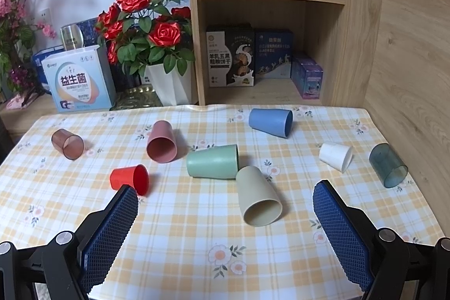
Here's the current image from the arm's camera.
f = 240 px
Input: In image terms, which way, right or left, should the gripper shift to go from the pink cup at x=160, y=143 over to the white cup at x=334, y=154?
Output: right
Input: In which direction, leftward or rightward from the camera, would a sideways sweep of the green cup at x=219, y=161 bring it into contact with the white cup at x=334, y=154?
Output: rightward
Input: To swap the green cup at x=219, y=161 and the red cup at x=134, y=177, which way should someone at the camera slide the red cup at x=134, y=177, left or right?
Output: right
